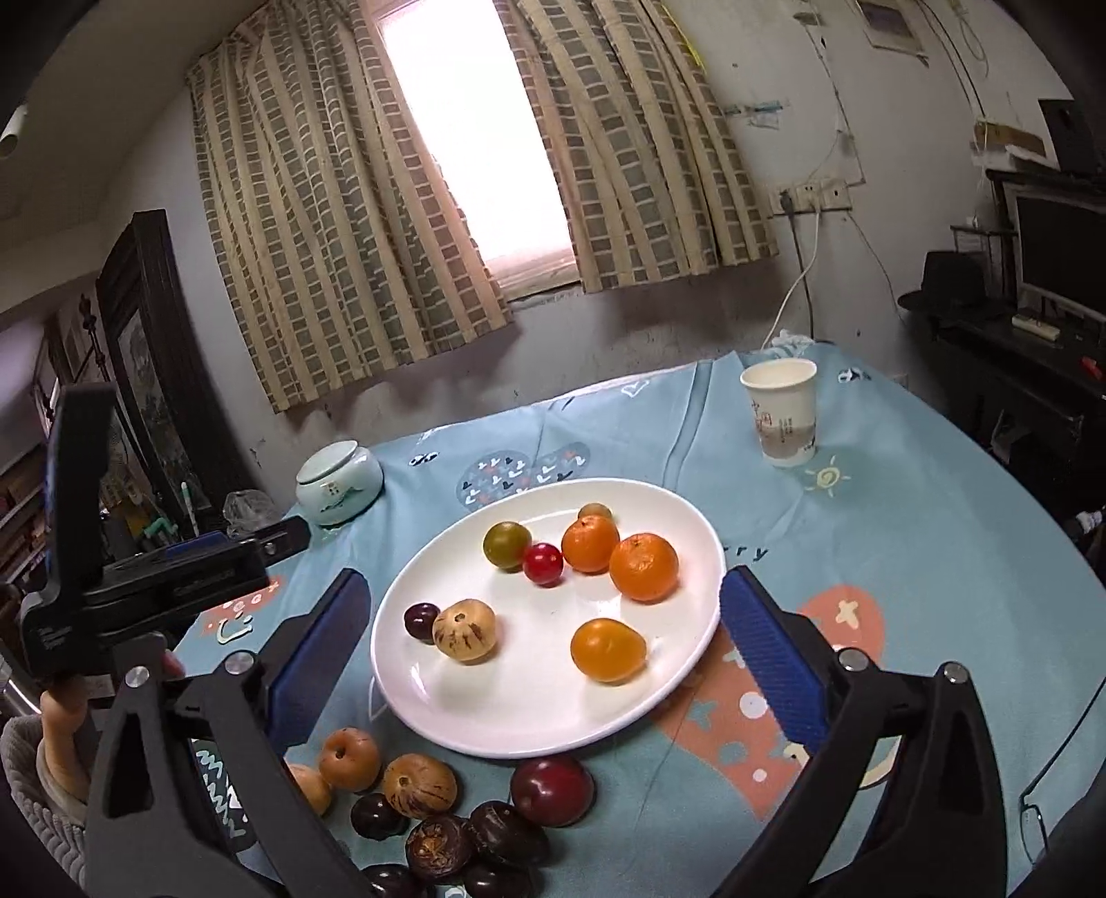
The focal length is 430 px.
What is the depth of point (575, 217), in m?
0.838
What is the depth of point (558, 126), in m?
0.745
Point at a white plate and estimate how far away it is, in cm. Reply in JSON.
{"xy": [428, 698], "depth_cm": 23.9}
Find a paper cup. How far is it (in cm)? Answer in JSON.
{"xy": [779, 412], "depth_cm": 31.9}
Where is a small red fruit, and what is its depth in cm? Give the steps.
Location: (542, 563)
Edges: (539, 586), (547, 543)
Apparent span = sqrt((547 - 539)**2 + (586 - 543)**2) = 44 px
True span ~ 3.3 cm
Distance from the camera = focal length * true span / apparent span = 430 * 3.3 / 44 = 32.2 cm
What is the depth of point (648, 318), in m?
1.030
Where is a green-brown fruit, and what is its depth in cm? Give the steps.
Location: (507, 545)
Edges: (497, 568), (513, 522)
Apparent span = sqrt((513 - 497)**2 + (568 - 522)**2) = 49 px
True span ~ 4.0 cm
Distance from the camera = focal length * true span / apparent span = 430 * 4.0 / 49 = 35.1 cm
